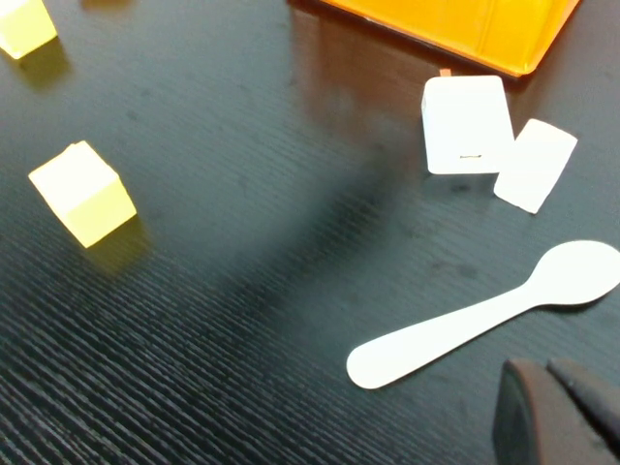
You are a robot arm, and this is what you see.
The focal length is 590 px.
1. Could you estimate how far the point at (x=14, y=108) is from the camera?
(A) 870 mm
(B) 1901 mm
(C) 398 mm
C
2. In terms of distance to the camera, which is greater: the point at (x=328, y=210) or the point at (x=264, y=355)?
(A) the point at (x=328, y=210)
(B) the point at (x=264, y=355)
A
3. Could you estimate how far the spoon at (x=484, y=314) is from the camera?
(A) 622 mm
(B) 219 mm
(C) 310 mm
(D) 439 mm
C
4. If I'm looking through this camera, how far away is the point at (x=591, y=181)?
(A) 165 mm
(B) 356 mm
B
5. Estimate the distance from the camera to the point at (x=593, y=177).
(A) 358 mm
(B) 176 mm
A
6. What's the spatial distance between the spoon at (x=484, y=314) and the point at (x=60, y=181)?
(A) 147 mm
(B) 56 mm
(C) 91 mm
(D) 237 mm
D
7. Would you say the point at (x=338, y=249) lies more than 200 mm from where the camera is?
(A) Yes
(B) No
A
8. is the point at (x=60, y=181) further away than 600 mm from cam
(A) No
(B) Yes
A
